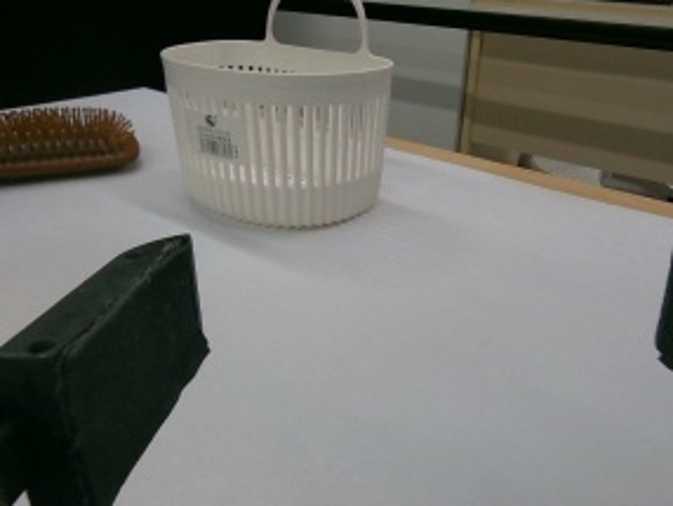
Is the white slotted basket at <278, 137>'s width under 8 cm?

Nope.

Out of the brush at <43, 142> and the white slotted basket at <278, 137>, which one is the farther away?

My answer is the brush.

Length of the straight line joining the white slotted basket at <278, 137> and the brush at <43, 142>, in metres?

About 0.224 m.

